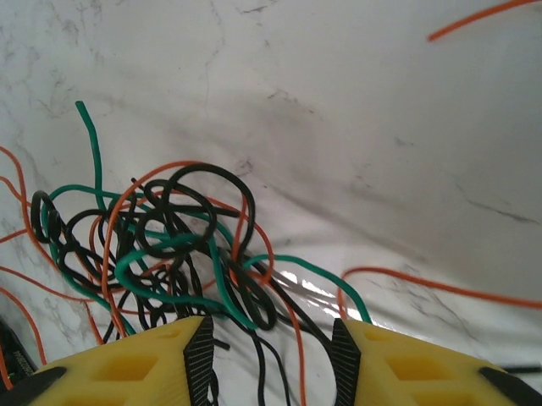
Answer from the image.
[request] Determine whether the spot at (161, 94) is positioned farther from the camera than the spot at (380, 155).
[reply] Yes.
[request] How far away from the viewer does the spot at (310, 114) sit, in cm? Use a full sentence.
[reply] The z-distance from the camera to the spot at (310, 114) is 13.6 cm.
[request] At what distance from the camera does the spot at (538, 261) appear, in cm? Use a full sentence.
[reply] The depth of the spot at (538, 261) is 9.8 cm.
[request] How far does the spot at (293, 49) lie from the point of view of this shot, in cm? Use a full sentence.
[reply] The depth at the spot at (293, 49) is 13.8 cm.
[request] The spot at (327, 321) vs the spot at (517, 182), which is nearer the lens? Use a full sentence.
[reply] In this photo, of the spot at (327, 321) and the spot at (517, 182), the one closer to the camera is the spot at (517, 182).
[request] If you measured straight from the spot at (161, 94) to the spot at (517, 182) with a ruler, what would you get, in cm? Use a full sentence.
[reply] In the real scene, the spot at (161, 94) and the spot at (517, 182) are separated by 17.2 cm, point to point.
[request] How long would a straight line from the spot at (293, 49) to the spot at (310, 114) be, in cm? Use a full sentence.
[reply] The direct distance between the spot at (293, 49) and the spot at (310, 114) works out to 2.9 cm.
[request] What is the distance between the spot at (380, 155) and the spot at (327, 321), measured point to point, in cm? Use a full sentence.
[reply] The direct distance between the spot at (380, 155) and the spot at (327, 321) works out to 7.2 cm.
